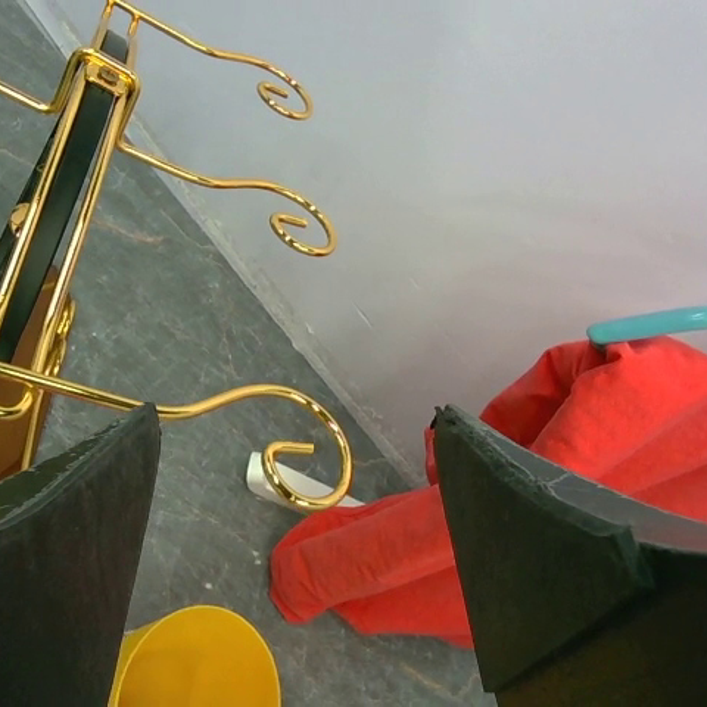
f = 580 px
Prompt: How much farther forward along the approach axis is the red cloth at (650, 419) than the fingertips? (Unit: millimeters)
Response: 64 mm

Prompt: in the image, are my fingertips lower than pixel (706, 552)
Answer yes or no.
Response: no

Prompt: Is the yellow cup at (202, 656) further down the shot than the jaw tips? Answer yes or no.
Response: yes

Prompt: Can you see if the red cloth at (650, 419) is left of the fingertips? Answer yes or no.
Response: no

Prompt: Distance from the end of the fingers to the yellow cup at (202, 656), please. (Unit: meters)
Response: 0.23 m

